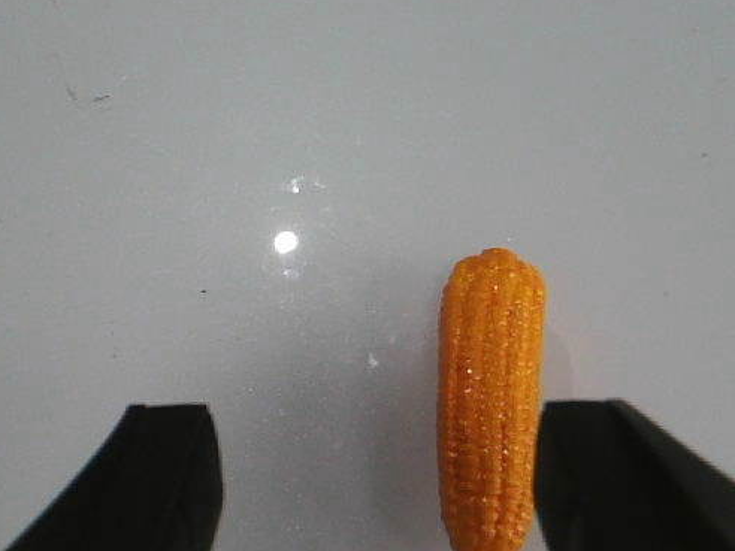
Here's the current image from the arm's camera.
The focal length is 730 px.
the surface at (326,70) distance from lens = 45 cm
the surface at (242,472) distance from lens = 34 cm
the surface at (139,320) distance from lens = 38 cm
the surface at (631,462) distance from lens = 10 cm
